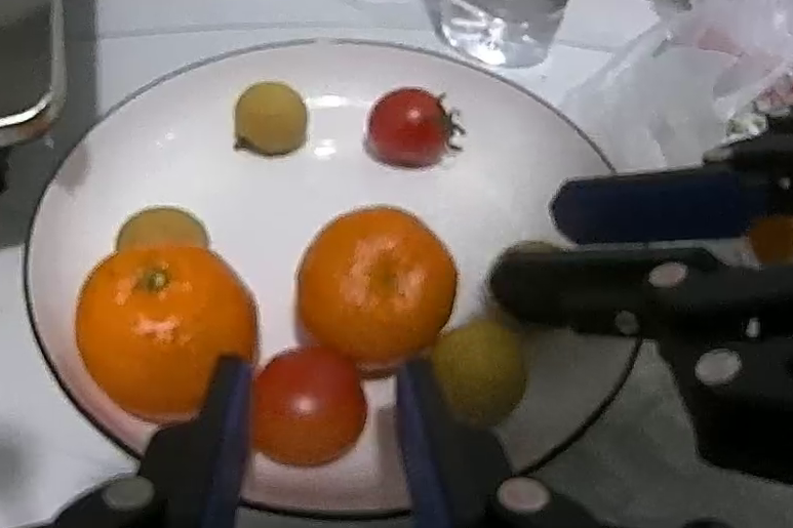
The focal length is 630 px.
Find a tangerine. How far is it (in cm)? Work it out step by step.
Pixel: (159, 315)
Edges: (98, 383), (227, 264)
Apparent span = √((227 - 98)² + (383 - 264)²) = 176 px
True span ≈ 4.0 cm
Distance from the camera = focal length · true span / apparent span = 630 · 4.0 / 176 = 14.3 cm
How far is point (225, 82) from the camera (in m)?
0.225
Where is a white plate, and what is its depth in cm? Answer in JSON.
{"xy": [159, 148], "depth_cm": 20.9}
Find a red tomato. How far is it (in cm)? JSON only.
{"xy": [308, 416], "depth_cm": 11.4}
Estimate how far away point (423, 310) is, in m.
0.145
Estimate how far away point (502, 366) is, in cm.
13.9
